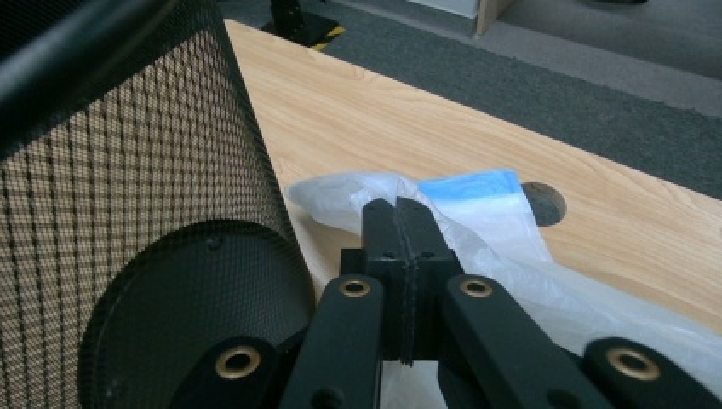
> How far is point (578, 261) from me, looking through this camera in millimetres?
306 millimeters
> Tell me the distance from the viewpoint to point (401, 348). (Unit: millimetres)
80 millimeters
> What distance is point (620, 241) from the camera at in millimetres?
312 millimeters
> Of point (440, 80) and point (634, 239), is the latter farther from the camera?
No
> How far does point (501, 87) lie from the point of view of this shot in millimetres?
1284 millimeters
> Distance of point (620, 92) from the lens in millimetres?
1207 millimeters
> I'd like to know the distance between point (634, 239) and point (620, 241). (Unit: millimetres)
11 millimeters
